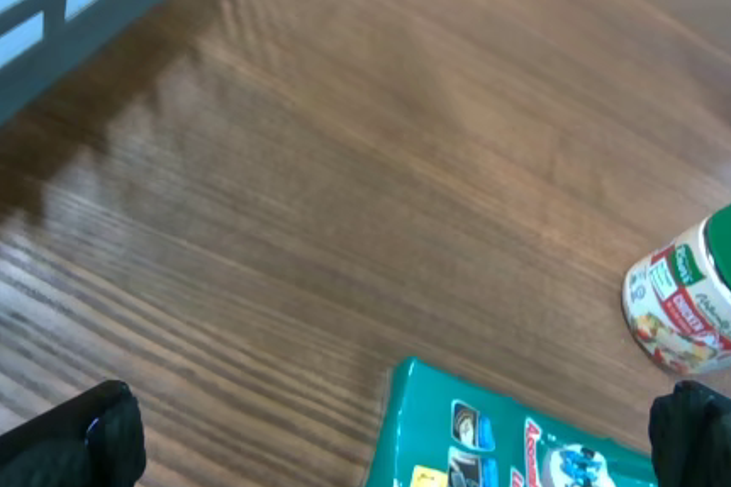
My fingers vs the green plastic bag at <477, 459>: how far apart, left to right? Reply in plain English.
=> To line the gripper up with the green plastic bag at <477, 459>, it needs to move 0.027 m to the right.
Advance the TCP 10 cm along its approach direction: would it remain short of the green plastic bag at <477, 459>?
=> No
